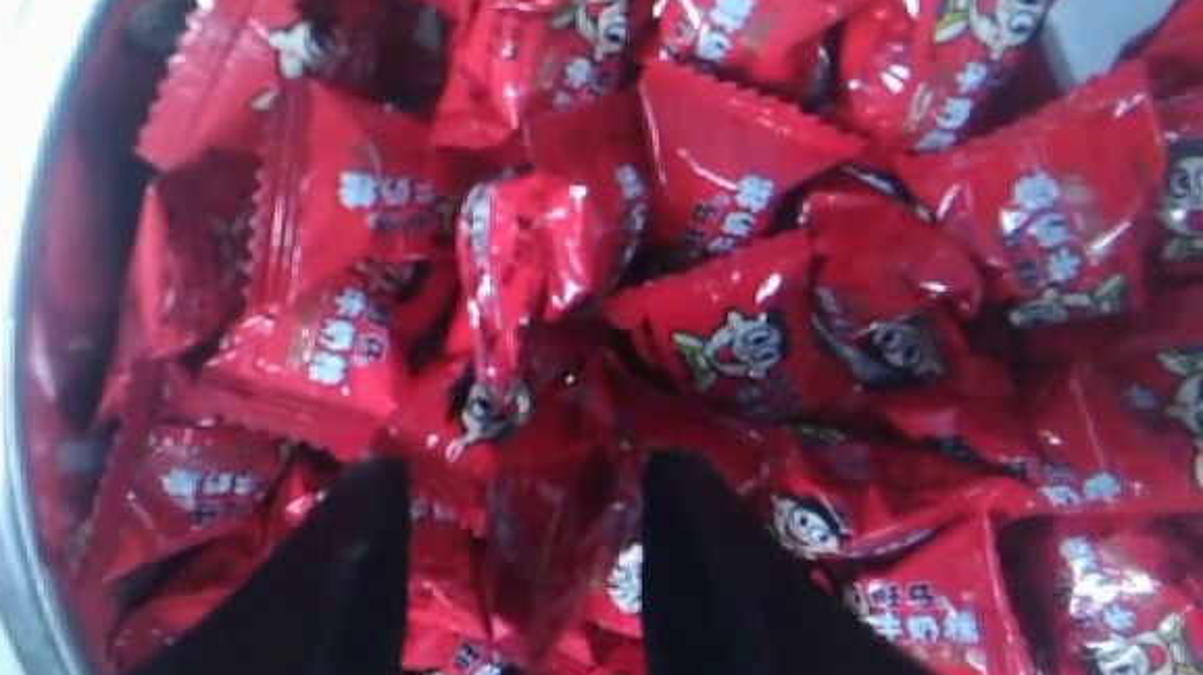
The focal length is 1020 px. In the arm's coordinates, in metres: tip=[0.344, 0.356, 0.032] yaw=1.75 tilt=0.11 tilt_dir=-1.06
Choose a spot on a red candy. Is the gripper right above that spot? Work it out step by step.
Red candy: at (1047, 196)
Going straight down, the gripper lands at: (532, 488)
Gap right in the image ~ 0.062 m
Gap up in the image ~ 0.033 m
Image right, in the arm's axes = (cos(yaw), sin(yaw)) = (cos(1.75), sin(1.75)) = (-0.178, 0.984)
Image up, in the arm's axes = (-sin(yaw), cos(yaw)) = (-0.984, -0.178)
Move = gap right * image right + gap up * image up = 0.062 * (-0.178, 0.984) + 0.033 * (-0.984, -0.178) = (-0.044, 0.055) m
New position = tip + move = (0.344, 0.356) + (-0.044, 0.055) = (0.300, 0.411) m
Length of the move = sqrt((-0.044)**2 + 0.055**2) = 0.070 m
Lined up (within 0.02 m)? 0.070 >= 0.02, so no
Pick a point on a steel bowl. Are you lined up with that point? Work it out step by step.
Steel bowl: at (51, 213)
Going straight down, the gripper lands at: (532, 488)
Gap right in the image ~ -0.061 m
Gap up in the image ~ 0.030 m
Image right, in the arm's axes = (cos(yaw), sin(yaw)) = (cos(1.75), sin(1.75)) = (-0.178, 0.984)
Image up, in the arm's axes = (-sin(yaw), cos(yaw)) = (-0.984, -0.178)
Move = gap right * image right + gap up * image up = -0.061 * (-0.178, 0.984) + 0.030 * (-0.984, -0.178) = (-0.019, -0.065) m
New position = tip + move = (0.344, 0.356) + (-0.019, -0.065) = (0.325, 0.291) m
Length of the move = sqrt((-0.019)**2 + (-0.065)**2) = 0.068 m
Lined up (within 0.02 m)? 0.068 >= 0.02, so no
